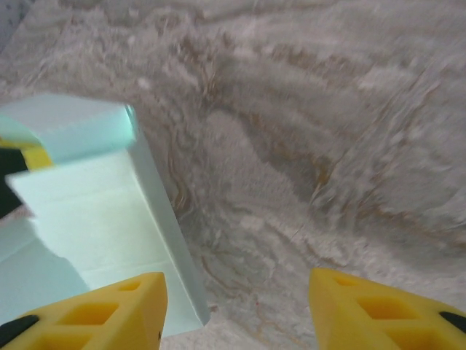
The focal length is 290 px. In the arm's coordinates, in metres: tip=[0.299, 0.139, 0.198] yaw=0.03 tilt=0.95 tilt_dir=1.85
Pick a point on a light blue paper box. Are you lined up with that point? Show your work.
Light blue paper box: pixel (132, 215)
Spot straight below the gripper: (302, 303)
Error right in the picture ~ -0.038 m
Error up in the picture ~ 0.024 m
Picture right, in the arm's axes = (cos(yaw), sin(yaw)) = (cos(0.03), sin(0.03)) = (1.000, 0.030)
Picture up, in the arm's axes = (-sin(yaw), cos(yaw)) = (-0.030, 1.000)
Move = error right * picture right + error up * picture up = -0.038 * (1.000, 0.030) + 0.024 * (-0.030, 1.000) = (-0.039, 0.023) m
Goal = tip + move = (0.299, 0.139) + (-0.039, 0.023) = (0.260, 0.162) m
Distance to move = sqrt((-0.039)**2 + 0.023**2) = 0.045 m
Lined up (within 0.02 m)? 0.045 >= 0.02, so no
